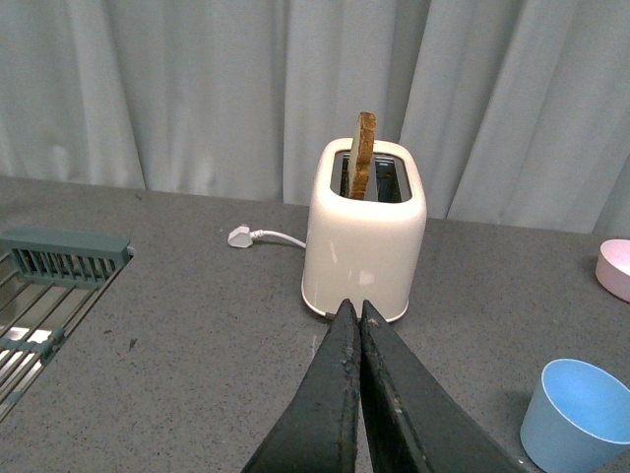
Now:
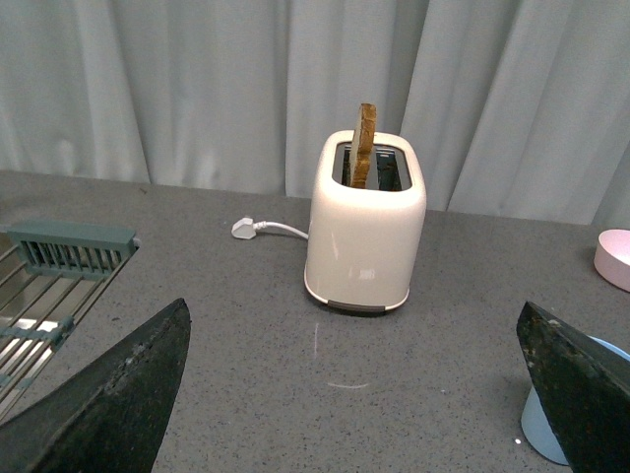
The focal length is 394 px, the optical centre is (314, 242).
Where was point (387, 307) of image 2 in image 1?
[386, 320]
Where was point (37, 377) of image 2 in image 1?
[26, 393]
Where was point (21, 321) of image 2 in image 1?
[13, 330]
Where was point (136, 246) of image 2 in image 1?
[130, 255]
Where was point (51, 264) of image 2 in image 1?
[43, 272]
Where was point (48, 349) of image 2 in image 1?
[38, 362]
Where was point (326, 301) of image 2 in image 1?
[323, 313]
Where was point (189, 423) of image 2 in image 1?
[182, 442]
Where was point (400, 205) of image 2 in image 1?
[399, 217]
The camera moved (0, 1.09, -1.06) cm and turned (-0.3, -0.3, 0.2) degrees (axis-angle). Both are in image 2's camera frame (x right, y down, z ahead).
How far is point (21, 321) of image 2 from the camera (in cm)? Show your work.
Same point in image 1: (13, 330)
Lens distortion: small
Corrected for the turn = (13, 330) rotated by (0.3, 0.3, -0.2) degrees = (17, 329)
Shift in y = 329 - 321 = 8 px, too small to triangulate
Depth by eye ~ 52.6 cm
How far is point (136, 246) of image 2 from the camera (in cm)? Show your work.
Same point in image 1: (130, 255)
Lens distortion: small
Corrected for the turn = (130, 255) rotated by (0.3, 0.3, -0.2) degrees = (133, 254)
Shift in y = 254 - 246 = 8 px, too small to triangulate
Depth by eye ~ 61.3 cm
